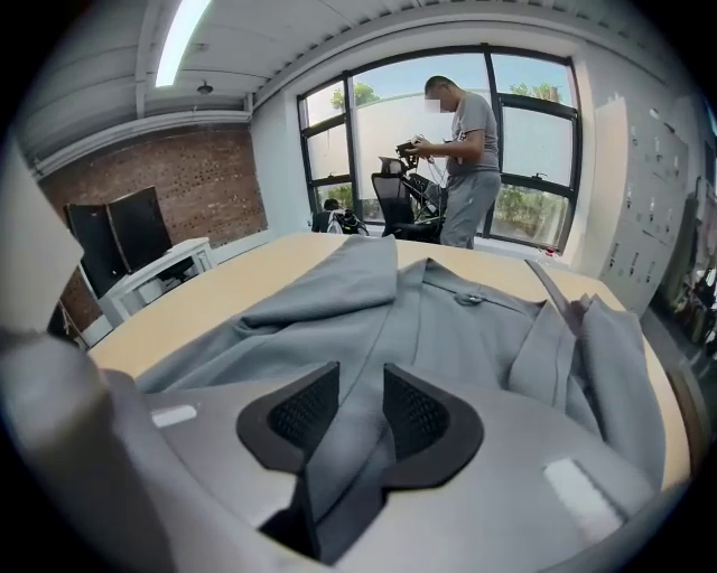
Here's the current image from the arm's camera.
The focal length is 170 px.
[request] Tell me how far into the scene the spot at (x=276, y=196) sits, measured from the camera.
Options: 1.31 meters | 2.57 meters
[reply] 2.57 meters
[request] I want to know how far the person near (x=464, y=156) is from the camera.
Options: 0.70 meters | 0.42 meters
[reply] 0.70 meters
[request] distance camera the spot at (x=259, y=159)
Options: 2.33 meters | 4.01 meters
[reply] 2.33 meters
